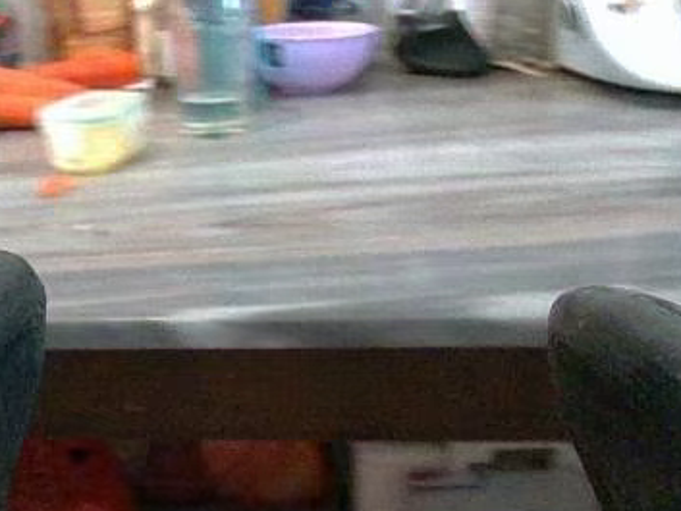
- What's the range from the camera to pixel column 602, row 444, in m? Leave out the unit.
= 0.093
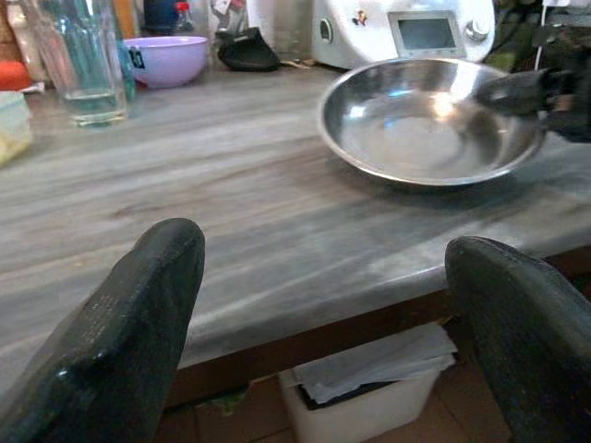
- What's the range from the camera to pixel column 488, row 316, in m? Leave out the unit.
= 0.080
